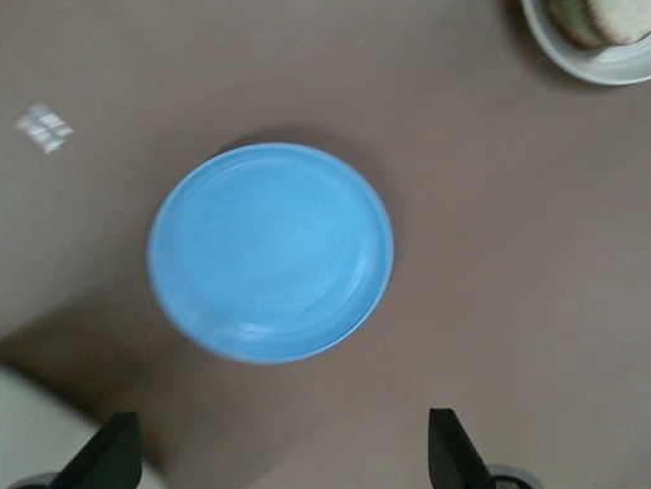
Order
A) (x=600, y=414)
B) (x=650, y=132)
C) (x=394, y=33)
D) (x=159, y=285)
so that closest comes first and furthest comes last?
(x=394, y=33) < (x=159, y=285) < (x=650, y=132) < (x=600, y=414)

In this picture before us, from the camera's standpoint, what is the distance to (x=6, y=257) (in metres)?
0.395

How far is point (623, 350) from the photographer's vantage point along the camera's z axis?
53.3 cm

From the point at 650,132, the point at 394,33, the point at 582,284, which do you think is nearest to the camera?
the point at 394,33

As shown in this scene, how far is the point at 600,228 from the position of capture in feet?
1.535

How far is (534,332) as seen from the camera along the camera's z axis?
504 millimetres

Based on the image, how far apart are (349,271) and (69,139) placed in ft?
0.820

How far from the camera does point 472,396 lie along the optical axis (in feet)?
1.725

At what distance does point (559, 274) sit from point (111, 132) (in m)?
0.426

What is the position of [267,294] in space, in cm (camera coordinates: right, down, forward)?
(-5.1, 4.4, 43.4)

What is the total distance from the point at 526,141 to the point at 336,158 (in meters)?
0.172

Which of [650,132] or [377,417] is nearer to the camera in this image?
[650,132]

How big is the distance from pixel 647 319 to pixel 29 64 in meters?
0.619

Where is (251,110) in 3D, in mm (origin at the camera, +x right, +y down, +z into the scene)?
(-58, -105, 379)

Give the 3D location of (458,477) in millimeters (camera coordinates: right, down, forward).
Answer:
(32, 55, 116)

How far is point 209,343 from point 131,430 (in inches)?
11.44

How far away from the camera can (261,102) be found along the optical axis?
1.238ft

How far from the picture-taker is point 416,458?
0.550 metres

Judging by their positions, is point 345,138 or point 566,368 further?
point 566,368

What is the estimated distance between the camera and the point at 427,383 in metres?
0.511

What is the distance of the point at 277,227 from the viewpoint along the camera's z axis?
41.1 cm

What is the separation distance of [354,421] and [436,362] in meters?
0.107

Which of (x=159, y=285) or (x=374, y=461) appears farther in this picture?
(x=374, y=461)
